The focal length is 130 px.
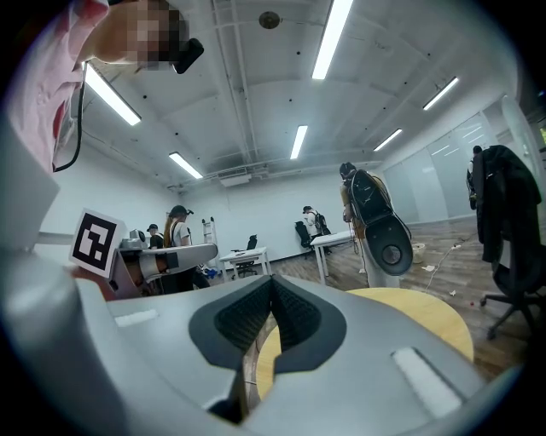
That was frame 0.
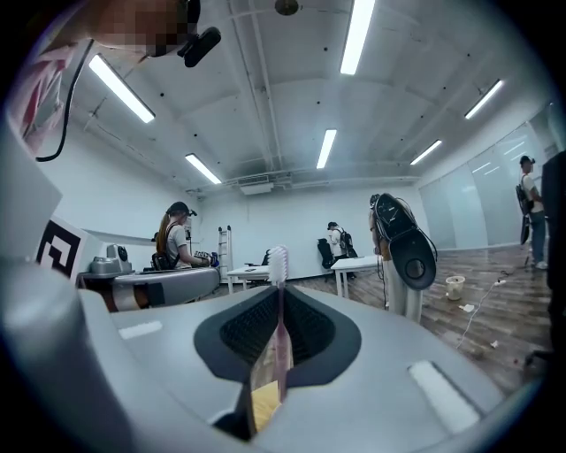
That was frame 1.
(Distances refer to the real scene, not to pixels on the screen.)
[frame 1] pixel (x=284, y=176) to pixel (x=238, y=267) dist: 2.97 metres
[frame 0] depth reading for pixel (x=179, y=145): 2.34 metres
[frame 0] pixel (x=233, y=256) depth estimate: 2.13 metres
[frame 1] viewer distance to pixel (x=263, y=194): 4.14 metres
